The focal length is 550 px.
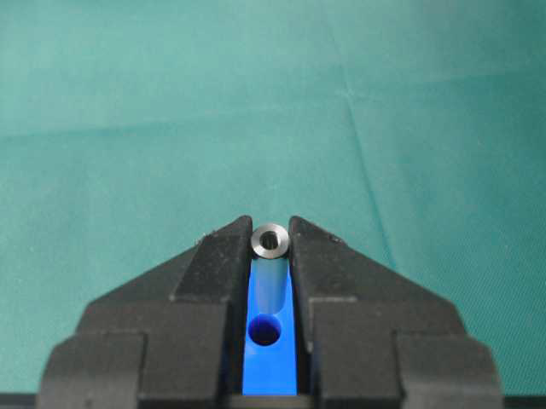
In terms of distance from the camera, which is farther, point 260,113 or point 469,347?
point 260,113

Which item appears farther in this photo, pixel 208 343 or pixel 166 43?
pixel 166 43

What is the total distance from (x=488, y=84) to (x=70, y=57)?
0.27m

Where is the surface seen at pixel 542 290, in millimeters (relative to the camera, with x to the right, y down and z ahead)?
(139, 39, 282)

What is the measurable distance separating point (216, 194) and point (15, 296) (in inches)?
4.58

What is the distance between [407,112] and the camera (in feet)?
1.11

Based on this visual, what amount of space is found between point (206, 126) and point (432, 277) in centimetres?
15.7

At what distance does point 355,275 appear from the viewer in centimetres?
10.8

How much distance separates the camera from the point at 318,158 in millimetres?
323

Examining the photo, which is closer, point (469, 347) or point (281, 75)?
point (469, 347)

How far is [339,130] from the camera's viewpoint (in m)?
0.33

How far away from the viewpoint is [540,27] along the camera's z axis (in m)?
0.37

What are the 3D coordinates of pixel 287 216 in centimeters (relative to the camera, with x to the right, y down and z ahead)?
(1.0, 0.2, 30.4)

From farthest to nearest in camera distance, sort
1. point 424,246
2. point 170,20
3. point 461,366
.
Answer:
1. point 170,20
2. point 424,246
3. point 461,366

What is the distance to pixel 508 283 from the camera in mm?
284

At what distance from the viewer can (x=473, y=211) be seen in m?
0.30

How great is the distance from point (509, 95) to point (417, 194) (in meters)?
0.10

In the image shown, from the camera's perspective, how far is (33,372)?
0.864 feet

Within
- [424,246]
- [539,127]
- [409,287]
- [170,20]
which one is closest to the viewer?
[409,287]

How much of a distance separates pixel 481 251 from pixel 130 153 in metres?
0.20

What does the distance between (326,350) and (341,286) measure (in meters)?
0.02

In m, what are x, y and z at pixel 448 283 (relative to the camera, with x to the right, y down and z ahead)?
(0.091, 0.036, 0.284)

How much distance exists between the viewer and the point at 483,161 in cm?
32.0
